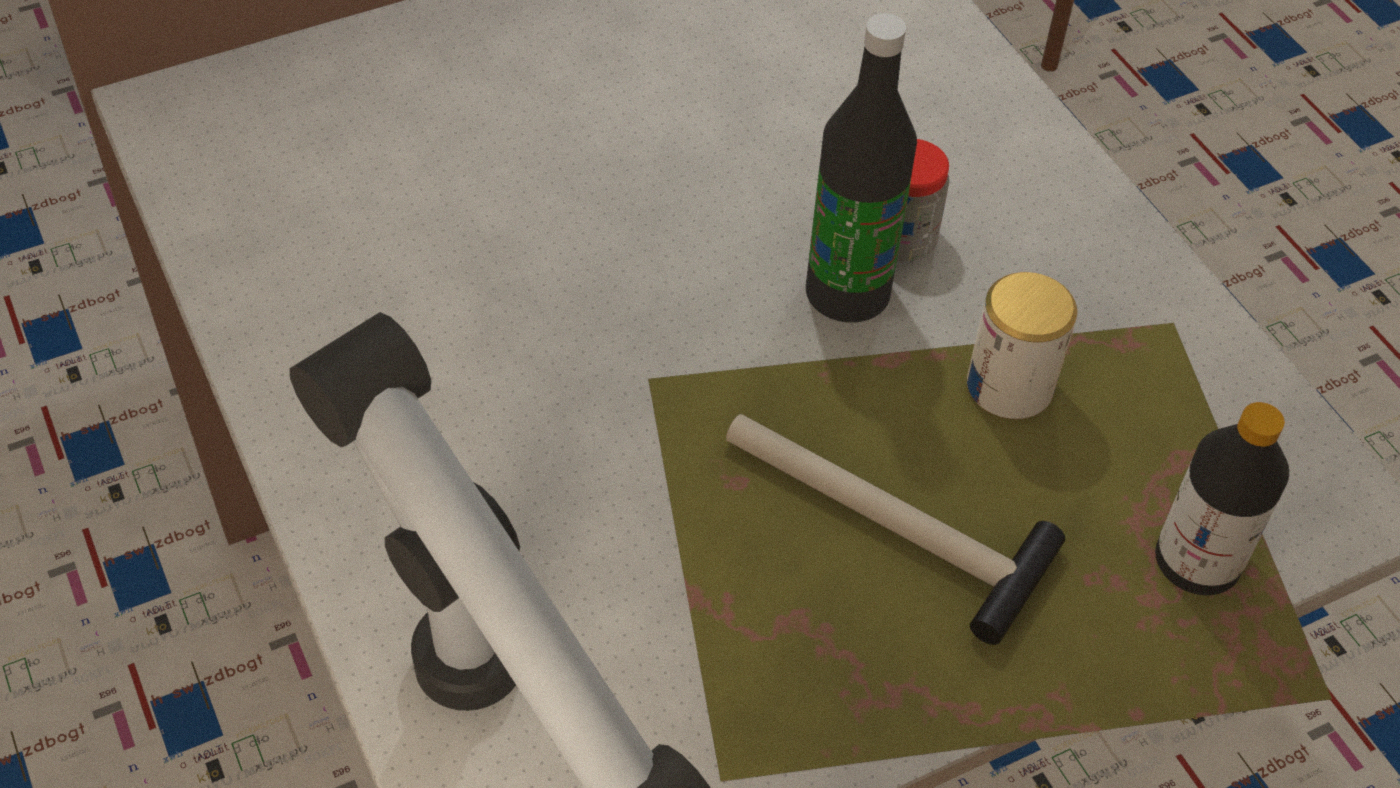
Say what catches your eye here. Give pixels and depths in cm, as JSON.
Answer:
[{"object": "can", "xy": [1021, 344], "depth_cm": 141.0}, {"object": "bottle", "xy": [1224, 503], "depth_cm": 129.6}]

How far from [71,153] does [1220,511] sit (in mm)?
2044

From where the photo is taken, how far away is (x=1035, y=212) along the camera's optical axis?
5.381 ft

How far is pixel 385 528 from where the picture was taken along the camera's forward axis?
140.6 centimetres

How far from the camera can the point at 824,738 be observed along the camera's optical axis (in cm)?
130.4

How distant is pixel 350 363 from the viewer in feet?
3.699

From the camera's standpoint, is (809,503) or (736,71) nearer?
(809,503)

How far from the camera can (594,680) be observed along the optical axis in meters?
1.109

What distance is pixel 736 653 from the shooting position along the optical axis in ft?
4.413

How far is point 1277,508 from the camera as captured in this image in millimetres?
1443

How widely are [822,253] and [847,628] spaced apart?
331mm

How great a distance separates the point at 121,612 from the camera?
2.260 m

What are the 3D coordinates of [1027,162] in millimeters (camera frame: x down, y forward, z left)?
(-219, 1680, -310)

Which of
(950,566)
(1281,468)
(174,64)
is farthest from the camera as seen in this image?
(174,64)

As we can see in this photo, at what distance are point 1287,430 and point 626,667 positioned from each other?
1.961 ft

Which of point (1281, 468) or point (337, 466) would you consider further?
point (337, 466)

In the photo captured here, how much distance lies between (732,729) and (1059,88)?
73.44 inches

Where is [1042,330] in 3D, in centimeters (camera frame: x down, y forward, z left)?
(-5.0, 140.7, -27.2)
